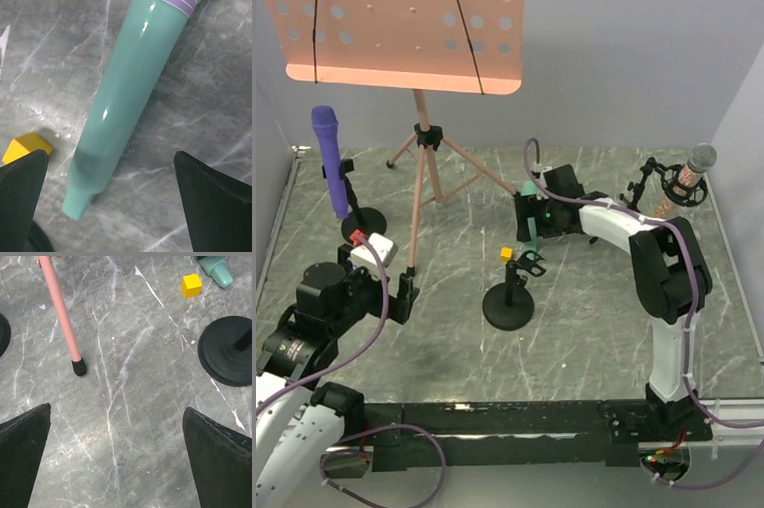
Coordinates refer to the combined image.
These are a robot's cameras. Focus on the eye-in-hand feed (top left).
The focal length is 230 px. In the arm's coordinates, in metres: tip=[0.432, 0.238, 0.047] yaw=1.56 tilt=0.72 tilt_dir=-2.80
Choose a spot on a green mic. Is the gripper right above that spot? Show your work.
Green mic: pixel (129, 89)
Going straight down, the gripper lands at: (111, 151)
Error right in the image ≈ 0.013 m
Error up in the image ≈ 0.042 m
Image right, in the arm's axes = (cos(yaw), sin(yaw)) = (cos(1.56), sin(1.56)) = (0.011, 1.000)
Image up, in the arm's axes = (-sin(yaw), cos(yaw)) = (-1.000, 0.011)
Move = error right × image right + error up × image up = 0.013 × (0.011, 1.000) + 0.042 × (-1.000, 0.011) = (-0.042, 0.013) m
New position = tip + move = (0.432, 0.238) + (-0.042, 0.013) = (0.390, 0.251) m
Distance to move = √((-0.042)² + 0.013²) = 0.044 m
Lined up (within 0.02 m)? 0.044 ≥ 0.02, so no
